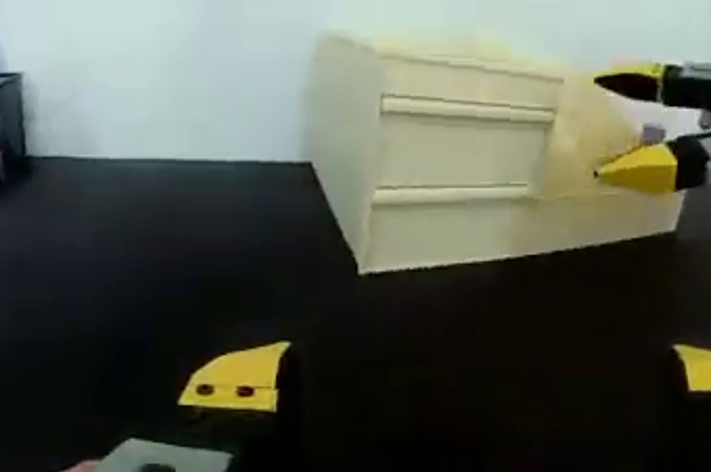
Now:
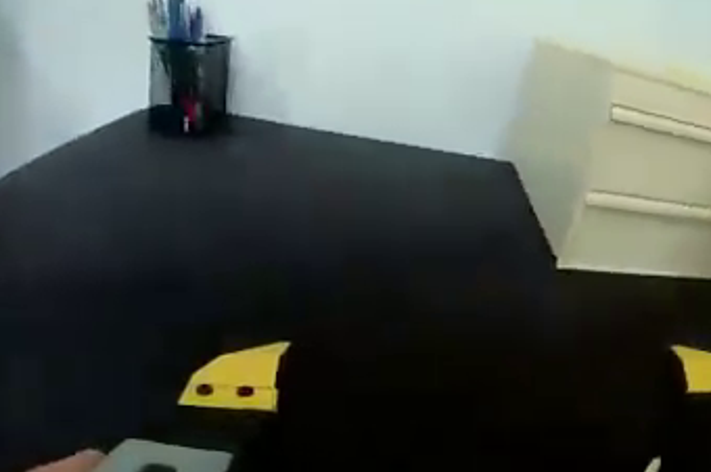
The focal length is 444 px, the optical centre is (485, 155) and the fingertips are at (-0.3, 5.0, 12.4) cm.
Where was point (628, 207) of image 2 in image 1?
[415, 200]
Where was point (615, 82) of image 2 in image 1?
[387, 71]
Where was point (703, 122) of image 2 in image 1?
[483, 99]
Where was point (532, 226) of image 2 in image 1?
[334, 232]
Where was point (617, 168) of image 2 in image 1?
[399, 162]
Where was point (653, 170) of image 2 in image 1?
[435, 156]
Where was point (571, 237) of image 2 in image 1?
[367, 240]
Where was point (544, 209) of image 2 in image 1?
[342, 213]
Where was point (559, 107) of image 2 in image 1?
[342, 103]
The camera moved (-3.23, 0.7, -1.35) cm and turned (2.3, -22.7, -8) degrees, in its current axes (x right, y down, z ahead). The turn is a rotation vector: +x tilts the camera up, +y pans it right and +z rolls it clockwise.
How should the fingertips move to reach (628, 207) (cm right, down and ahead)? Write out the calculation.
Match in image 1: (415, 200)
Lens distortion: too large to triangulate
Depth by eye ≈ 29.2 cm
Right of the camera ≈ 9.8 cm
Down from the camera ≈ 3.6 cm
Offset = (right, down, depth) − fingertips = (9.8, 3.6, 29.2) − (-0.3, 5.0, 12.4) = (10.1, -1.4, 16.8) cm
Would closing now pinch that exact spot? no
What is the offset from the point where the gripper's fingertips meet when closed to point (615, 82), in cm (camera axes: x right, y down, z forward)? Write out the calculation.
Match in image 1: (387, 71)
Lens distortion: too large to triangulate
Depth by eye ≈ 26.4 cm
Right of the camera ≈ 8.0 cm
Down from the camera ≈ -4.5 cm
Offset = (right, down, depth) − fingertips = (8.0, -4.5, 26.4) − (-0.3, 5.0, 12.4) = (8.3, -9.5, 14.0) cm
Would closing now pinch that exact spot? no
